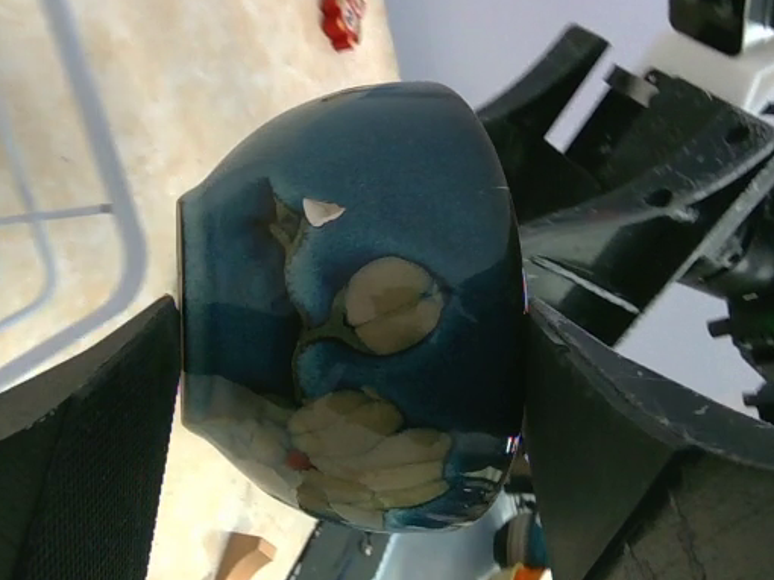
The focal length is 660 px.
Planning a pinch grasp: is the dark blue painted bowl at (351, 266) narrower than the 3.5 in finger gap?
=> Yes
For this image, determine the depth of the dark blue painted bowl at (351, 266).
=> Roughly 0.131 m from the viewpoint.
